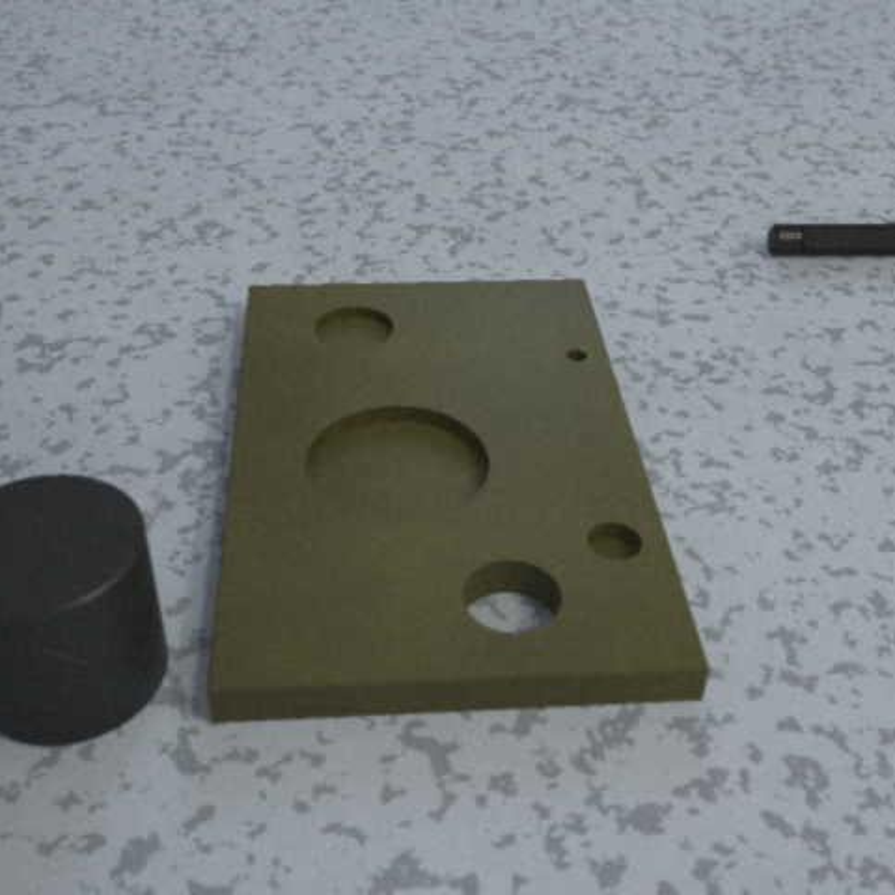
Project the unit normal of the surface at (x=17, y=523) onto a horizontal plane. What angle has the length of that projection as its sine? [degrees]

0

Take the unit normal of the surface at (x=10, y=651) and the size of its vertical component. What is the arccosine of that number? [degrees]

90

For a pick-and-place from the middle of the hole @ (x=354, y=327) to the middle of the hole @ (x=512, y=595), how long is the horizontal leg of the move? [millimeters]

108

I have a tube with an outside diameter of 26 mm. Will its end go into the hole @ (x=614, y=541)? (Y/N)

N

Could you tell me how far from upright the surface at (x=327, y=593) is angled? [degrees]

90

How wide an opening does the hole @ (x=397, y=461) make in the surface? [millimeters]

44

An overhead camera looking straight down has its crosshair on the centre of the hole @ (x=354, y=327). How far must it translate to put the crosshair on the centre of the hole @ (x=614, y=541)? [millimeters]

105

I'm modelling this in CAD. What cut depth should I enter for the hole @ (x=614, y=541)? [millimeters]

5

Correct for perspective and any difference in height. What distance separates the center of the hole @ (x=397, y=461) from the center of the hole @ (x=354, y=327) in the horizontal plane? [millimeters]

59

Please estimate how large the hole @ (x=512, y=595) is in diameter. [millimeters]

21

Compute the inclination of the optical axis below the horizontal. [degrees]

39

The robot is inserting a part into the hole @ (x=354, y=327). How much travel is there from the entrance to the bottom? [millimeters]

4

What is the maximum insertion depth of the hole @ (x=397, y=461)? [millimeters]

5

